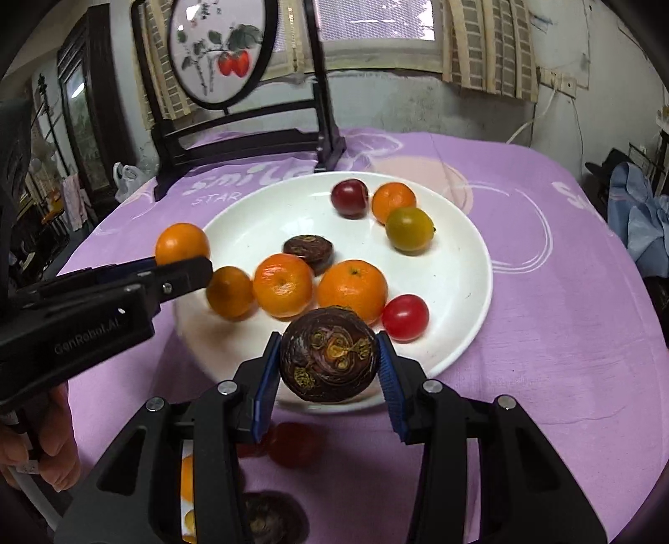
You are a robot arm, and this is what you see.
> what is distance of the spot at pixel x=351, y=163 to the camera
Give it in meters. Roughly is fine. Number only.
0.37
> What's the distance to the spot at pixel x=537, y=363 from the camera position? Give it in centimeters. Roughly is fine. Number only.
13
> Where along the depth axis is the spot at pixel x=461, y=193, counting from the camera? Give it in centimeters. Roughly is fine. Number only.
26
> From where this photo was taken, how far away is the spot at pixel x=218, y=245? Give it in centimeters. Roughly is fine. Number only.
24
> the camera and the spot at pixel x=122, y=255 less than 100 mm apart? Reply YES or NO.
NO
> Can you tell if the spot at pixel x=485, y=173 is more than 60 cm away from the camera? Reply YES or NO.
NO
